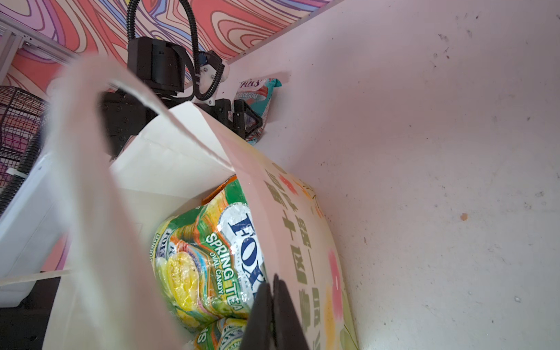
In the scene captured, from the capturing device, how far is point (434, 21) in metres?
0.33

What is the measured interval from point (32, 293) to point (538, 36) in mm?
642

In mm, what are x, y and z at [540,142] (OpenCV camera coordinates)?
(265, -32, 249)

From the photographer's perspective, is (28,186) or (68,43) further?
(68,43)

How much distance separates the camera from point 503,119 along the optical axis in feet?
0.88

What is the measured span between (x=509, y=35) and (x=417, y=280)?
0.960 ft

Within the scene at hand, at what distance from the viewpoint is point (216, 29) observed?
1.806 feet

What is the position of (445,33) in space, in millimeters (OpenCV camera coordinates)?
(227, -183, 320)

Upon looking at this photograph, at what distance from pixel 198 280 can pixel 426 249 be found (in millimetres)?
254

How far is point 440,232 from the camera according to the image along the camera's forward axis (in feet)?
0.91

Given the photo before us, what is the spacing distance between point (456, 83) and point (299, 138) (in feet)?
0.75

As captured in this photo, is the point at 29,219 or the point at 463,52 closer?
the point at 29,219

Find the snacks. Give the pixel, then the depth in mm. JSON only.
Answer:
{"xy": [216, 260], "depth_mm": 209}

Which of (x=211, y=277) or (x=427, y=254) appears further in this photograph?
(x=427, y=254)

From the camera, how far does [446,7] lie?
32.7 cm

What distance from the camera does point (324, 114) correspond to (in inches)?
15.68

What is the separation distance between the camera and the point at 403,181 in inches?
12.20

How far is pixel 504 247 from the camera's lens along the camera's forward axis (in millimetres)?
248
